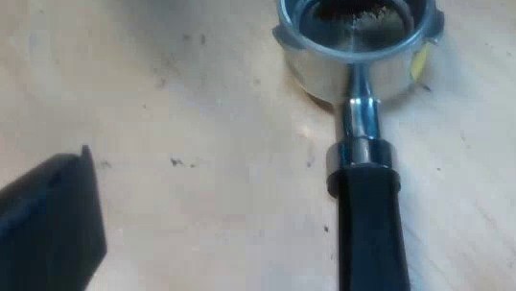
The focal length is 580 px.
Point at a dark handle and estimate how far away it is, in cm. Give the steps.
Position in the image: (371, 248)
Edges: (338, 233), (399, 226)
Apparent size = √((399 - 338)² + (233 - 226)²) = 61 px
Physical size ≈ 2.0 cm
Distance = focal length · physical size / apparent size = 580 · 2.0 / 61 = 19.0 cm
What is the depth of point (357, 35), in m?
0.238
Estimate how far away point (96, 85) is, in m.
0.240
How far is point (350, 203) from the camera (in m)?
0.192
